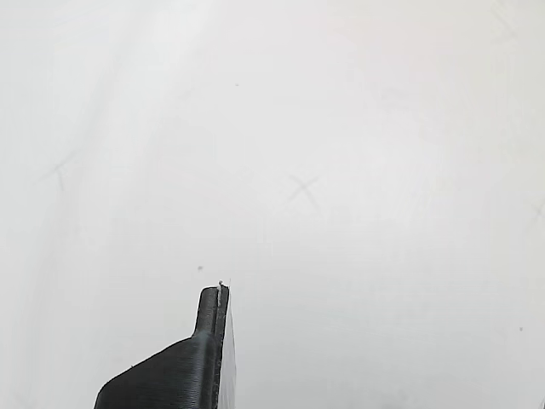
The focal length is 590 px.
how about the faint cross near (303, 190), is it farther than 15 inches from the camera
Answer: no
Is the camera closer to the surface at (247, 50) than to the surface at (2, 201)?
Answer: no
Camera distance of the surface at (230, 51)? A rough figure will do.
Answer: Close to 10 inches.
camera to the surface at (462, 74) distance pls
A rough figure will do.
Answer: It's about 10 inches away.
